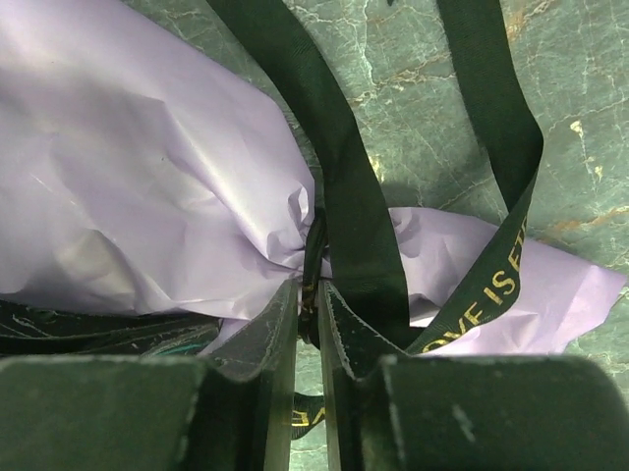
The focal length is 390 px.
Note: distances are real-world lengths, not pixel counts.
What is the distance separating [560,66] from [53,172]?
8.30 inches

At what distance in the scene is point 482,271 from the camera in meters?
0.135

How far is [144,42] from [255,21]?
5.7 centimetres

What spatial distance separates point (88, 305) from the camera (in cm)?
14.4

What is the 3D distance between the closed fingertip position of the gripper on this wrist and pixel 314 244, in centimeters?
1.8

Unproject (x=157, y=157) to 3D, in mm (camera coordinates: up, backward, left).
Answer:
(29, -139, 56)

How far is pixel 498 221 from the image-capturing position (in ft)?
0.632

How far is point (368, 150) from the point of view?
184 millimetres

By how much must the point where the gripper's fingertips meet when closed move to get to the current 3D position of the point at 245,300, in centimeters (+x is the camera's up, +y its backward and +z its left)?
(-0.5, -0.3, 2.5)

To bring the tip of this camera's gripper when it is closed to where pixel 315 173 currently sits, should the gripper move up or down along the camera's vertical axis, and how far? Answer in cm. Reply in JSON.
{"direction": "up", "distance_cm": 5.1}

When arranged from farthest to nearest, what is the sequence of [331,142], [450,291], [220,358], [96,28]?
[331,142] > [450,291] > [96,28] > [220,358]

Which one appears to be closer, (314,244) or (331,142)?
(314,244)

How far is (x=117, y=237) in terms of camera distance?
136mm

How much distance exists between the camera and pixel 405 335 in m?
0.143

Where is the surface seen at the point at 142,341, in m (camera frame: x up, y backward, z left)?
(-0.043, -0.155, 0.069)

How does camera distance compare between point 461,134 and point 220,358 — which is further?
point 461,134

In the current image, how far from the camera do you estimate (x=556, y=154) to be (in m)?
0.182

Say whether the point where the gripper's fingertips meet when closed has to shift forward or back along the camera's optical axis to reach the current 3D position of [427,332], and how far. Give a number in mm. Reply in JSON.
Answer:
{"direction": "back", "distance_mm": 19}

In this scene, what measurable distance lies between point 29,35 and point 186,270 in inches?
3.49

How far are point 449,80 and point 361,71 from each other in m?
0.040

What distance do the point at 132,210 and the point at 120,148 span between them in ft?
0.073

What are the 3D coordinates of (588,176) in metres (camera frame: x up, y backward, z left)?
(0.029, -0.185, -0.134)

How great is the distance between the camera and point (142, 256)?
0.460ft

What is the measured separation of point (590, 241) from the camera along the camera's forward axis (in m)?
0.194

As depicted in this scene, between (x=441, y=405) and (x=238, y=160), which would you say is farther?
(x=238, y=160)

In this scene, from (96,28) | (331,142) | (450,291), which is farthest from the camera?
(331,142)

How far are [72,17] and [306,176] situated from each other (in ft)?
0.297
